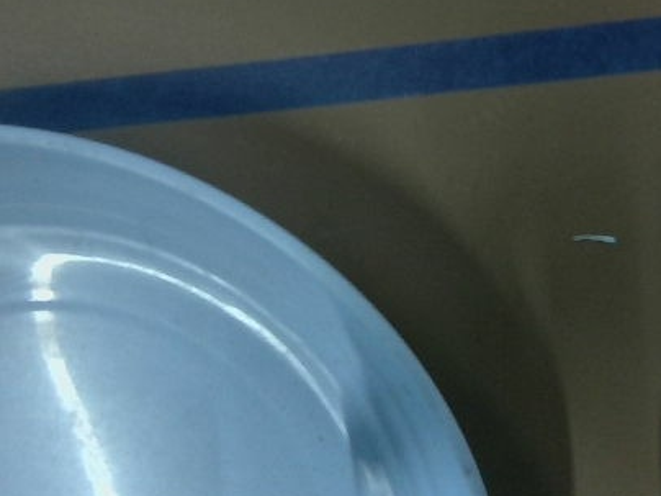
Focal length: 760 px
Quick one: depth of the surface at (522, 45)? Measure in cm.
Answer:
14.6
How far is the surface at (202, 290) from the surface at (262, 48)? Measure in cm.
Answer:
5.1
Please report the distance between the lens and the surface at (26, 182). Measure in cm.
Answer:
15.5
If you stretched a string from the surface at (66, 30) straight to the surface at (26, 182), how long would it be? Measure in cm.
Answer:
3.2
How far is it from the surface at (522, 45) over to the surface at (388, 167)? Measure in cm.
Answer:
3.5
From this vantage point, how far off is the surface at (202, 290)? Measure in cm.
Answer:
16.2
